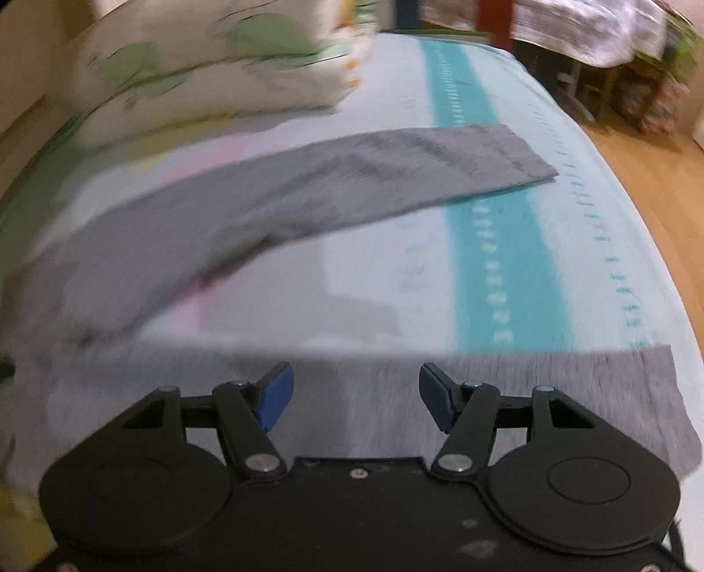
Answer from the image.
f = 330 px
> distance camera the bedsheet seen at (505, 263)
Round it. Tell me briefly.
Somewhere near 28 cm.
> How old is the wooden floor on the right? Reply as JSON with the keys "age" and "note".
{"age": null, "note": "I can't tell the floor's age from the image."}
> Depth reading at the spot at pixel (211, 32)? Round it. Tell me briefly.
Somewhere near 32 cm.
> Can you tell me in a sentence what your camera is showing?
A grey garment that looks like a pair of trousers is spread out on a bed, with my black gripper in the foreground and a stack of soft, patterned bedding at the far end.
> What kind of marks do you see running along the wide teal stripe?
A row of small, pale dashes runs along it.
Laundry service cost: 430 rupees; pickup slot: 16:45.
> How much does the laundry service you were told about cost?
The laundry service costs 430 rupees.
